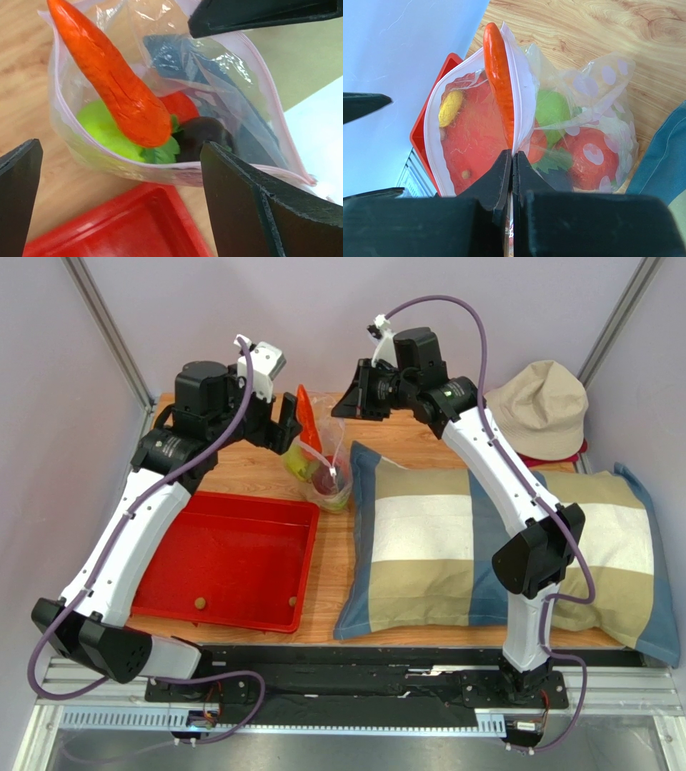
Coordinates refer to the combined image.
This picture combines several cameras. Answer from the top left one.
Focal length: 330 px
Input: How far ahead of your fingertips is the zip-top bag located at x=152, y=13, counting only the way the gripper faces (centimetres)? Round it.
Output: about 11 cm
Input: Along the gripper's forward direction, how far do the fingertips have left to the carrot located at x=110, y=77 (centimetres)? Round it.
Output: about 5 cm
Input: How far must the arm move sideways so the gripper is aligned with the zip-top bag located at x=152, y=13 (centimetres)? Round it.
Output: 2 cm right
